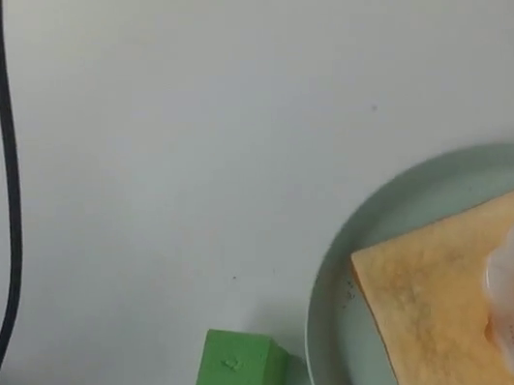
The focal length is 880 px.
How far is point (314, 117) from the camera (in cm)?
49.6
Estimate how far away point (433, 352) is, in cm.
41.4
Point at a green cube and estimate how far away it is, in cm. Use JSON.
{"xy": [241, 371], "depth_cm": 42.5}
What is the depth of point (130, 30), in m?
0.557
